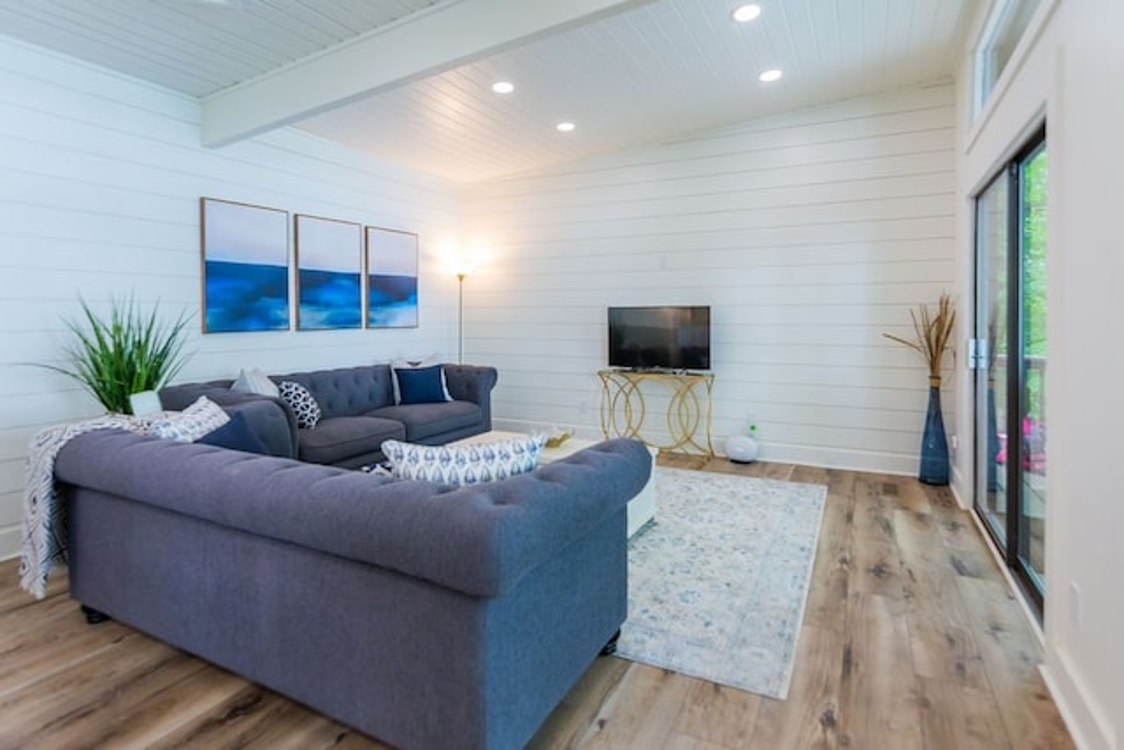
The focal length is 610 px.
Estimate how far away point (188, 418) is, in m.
2.48
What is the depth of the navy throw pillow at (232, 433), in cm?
258.6
